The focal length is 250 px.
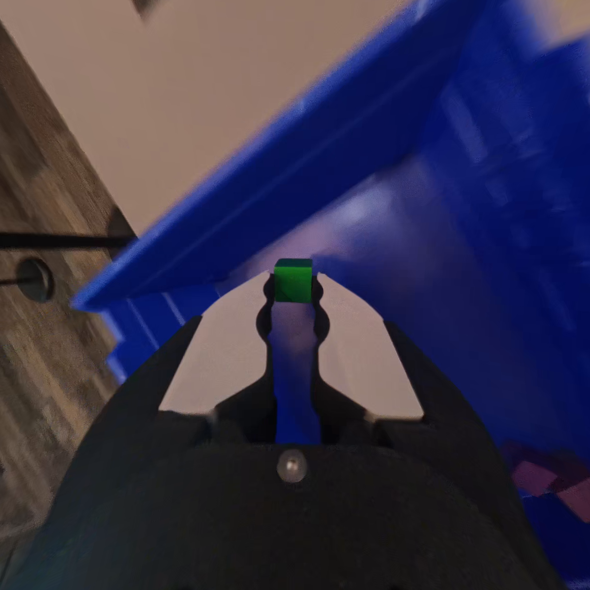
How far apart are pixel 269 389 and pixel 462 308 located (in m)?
0.161

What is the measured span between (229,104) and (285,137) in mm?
140

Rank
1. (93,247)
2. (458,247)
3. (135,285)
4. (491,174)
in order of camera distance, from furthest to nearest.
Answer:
(93,247)
(458,247)
(135,285)
(491,174)

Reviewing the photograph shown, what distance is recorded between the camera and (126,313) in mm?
145

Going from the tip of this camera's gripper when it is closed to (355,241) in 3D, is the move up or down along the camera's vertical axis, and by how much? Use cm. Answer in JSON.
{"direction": "up", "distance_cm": 3.0}

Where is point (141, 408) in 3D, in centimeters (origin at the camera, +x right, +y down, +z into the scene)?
(-3.9, 2.9, 6.3)

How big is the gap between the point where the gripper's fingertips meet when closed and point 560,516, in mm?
242

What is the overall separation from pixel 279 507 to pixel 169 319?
15.0 centimetres

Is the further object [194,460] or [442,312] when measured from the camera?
[442,312]

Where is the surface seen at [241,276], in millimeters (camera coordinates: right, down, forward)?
(-46, -16, 212)

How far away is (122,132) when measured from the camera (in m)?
0.217

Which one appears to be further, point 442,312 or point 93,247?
point 93,247

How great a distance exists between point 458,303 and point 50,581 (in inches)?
8.13

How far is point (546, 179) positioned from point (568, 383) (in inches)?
5.31

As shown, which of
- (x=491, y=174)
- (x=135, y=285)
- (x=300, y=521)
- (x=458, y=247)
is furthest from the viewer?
(x=458, y=247)

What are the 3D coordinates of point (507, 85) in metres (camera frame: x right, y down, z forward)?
(0.074, -0.073, 0.087)

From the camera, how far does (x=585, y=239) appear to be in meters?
0.090

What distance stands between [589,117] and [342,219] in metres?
0.123

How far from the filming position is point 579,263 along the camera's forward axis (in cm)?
9.7

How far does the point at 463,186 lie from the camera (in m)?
0.137

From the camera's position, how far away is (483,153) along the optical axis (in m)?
0.111

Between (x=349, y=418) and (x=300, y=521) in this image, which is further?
(x=349, y=418)

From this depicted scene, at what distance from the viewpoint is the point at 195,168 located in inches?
8.15

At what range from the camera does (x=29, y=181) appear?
122.6cm

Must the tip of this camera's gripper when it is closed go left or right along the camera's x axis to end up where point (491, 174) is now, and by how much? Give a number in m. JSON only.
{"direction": "right", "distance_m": 0.091}

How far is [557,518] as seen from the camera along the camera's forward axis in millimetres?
167

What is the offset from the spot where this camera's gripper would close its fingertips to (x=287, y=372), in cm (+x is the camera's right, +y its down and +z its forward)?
(-0.6, 7.8, 7.3)
